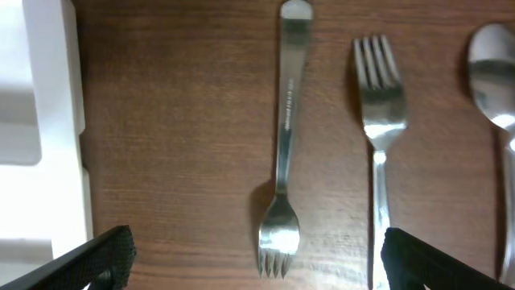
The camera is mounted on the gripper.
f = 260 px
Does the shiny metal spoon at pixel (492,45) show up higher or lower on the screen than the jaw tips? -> higher
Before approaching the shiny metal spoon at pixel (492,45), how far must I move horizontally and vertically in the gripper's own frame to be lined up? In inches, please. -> 5.7in to the right and 2.4in up
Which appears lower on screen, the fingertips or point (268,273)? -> point (268,273)
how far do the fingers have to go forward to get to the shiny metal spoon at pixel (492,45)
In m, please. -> ~0.100m
